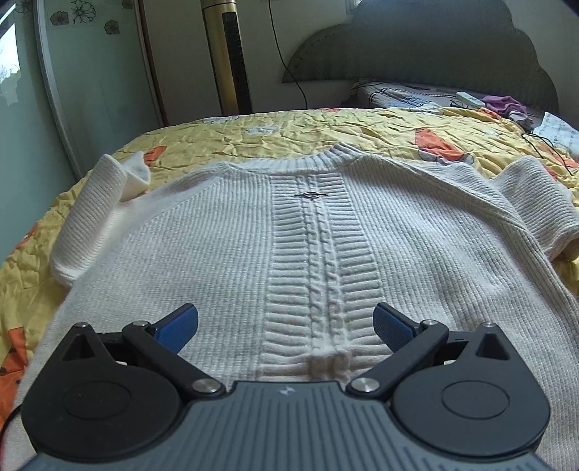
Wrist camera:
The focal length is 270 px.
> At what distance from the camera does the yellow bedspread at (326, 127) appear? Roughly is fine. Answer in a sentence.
The range from the camera to the yellow bedspread at (326, 127) is 0.52 m.
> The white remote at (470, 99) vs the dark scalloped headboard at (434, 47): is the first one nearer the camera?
Yes
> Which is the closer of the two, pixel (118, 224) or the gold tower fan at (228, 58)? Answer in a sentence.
Of the gold tower fan at (228, 58) and pixel (118, 224), the one nearer the lens is pixel (118, 224).
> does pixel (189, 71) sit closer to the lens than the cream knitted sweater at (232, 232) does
No
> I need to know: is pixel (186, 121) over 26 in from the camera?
Yes
